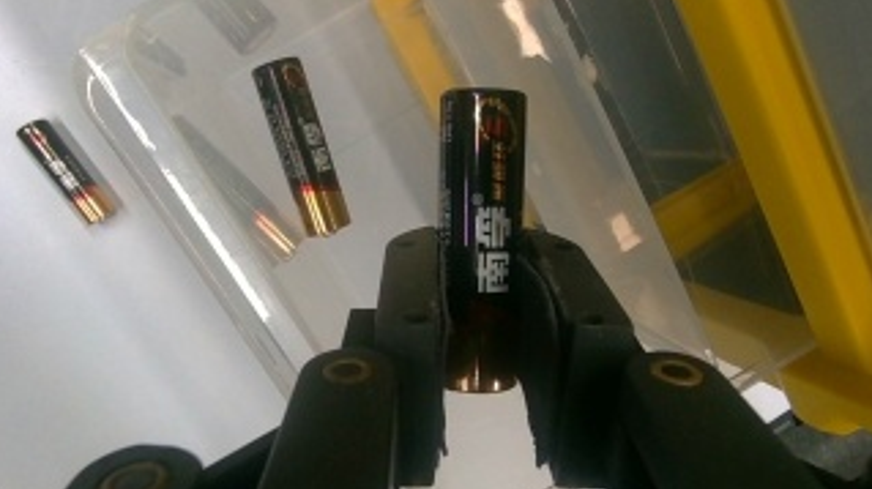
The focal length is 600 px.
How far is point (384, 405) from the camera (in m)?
0.067
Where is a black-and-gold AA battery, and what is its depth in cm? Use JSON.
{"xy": [280, 80], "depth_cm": 16.0}
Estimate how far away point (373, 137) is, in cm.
29.8
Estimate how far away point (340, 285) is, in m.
0.308
